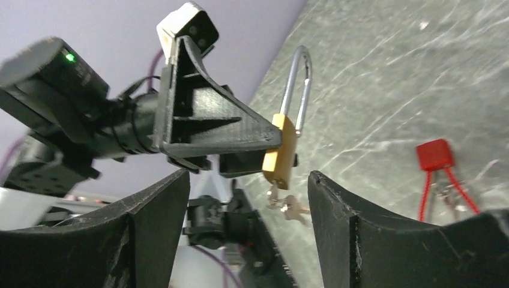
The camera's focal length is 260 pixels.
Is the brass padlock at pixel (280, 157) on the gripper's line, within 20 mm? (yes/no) no
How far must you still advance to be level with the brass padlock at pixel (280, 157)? Roughly 30 mm.
